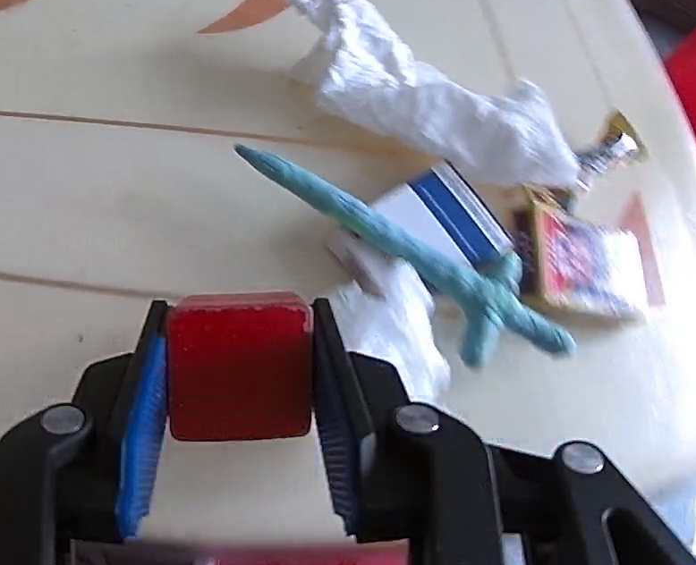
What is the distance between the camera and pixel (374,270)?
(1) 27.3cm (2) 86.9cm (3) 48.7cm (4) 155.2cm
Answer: 1
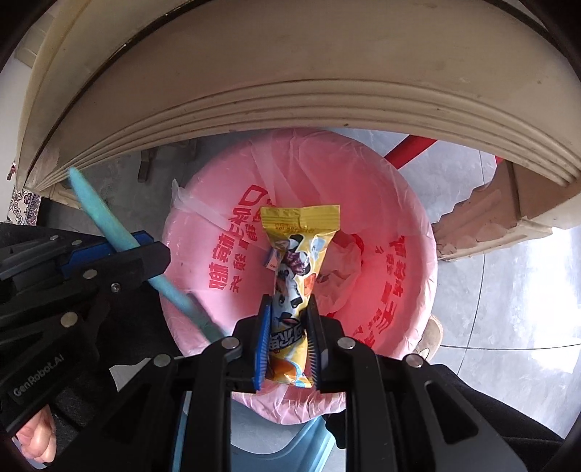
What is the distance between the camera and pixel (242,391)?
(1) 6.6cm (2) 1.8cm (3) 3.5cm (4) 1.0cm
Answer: 1
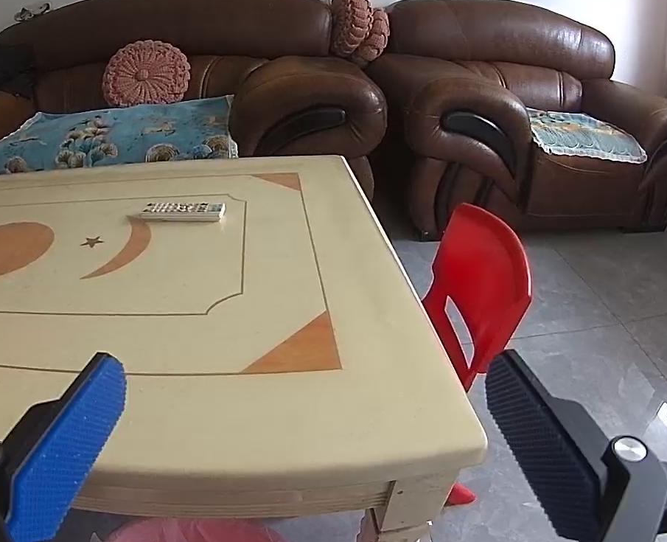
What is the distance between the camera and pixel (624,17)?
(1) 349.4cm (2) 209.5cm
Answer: 2
